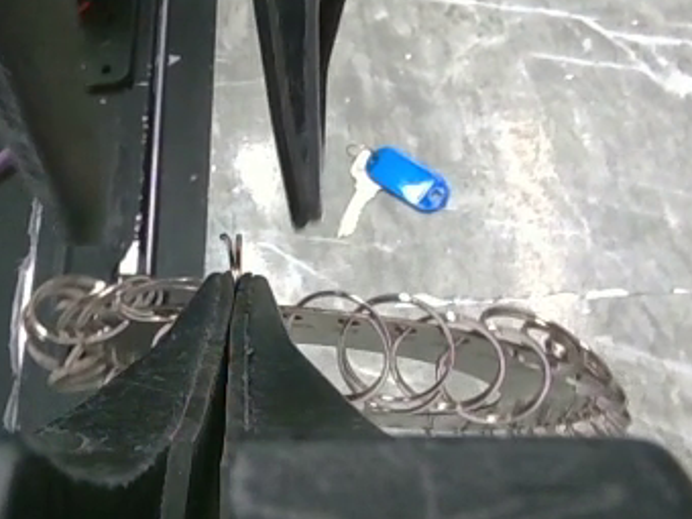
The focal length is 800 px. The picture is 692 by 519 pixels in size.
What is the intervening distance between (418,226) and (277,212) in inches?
3.03

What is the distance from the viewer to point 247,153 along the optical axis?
0.456m

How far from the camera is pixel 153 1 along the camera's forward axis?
0.501 m

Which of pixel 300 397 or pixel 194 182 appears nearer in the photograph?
pixel 300 397

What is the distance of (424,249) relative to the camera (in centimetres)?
42.4

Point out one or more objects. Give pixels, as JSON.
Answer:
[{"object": "keyring", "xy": [432, 357]}]

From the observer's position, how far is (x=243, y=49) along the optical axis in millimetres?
481

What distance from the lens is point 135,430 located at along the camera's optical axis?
0.079 meters

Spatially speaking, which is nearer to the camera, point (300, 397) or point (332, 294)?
point (300, 397)

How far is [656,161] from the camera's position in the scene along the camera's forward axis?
1.397 feet

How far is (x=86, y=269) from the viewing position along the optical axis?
44.0 centimetres

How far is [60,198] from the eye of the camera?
130mm

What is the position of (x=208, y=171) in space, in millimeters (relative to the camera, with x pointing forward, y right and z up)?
(456, -80, 51)

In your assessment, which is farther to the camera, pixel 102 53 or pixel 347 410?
pixel 102 53

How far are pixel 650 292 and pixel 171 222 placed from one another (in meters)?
0.251

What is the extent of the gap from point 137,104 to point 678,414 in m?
0.335

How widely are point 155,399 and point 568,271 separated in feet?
1.145

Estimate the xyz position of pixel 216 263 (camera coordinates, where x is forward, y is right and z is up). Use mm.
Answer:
(437, -71, -2)
